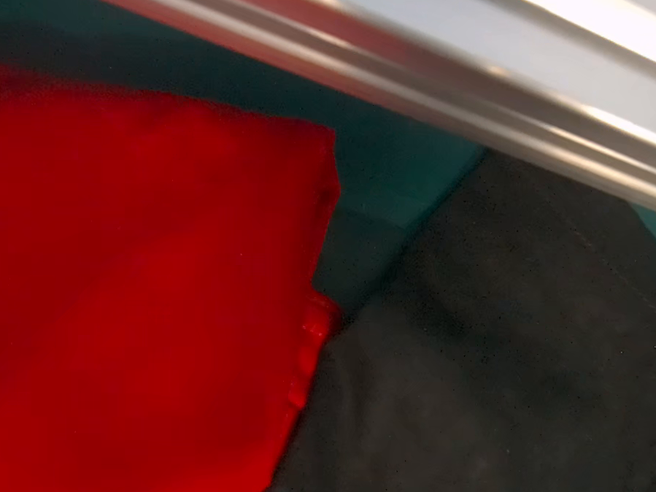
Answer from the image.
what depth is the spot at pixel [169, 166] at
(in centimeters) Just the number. 13.0
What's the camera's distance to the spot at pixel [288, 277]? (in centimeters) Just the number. 13.2
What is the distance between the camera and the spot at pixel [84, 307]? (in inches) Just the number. 5.0
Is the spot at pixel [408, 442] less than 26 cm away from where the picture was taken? Yes
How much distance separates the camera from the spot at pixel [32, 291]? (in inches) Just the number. 5.1
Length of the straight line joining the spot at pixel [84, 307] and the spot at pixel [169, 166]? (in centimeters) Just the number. 3.3
